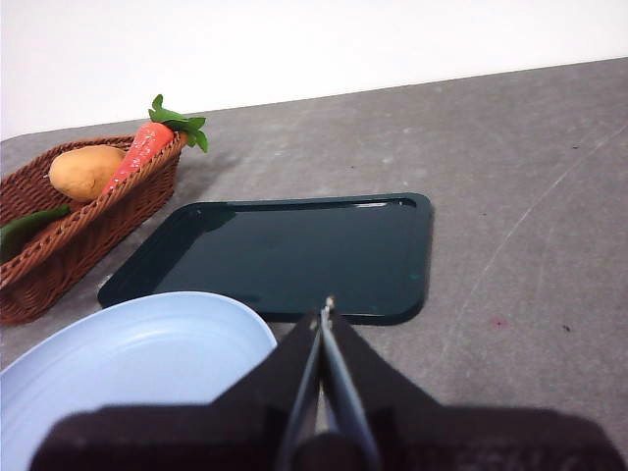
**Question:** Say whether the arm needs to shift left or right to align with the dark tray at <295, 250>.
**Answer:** left

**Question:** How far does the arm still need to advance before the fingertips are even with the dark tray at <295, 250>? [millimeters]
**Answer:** 228

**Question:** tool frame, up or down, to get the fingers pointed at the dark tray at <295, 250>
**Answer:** down

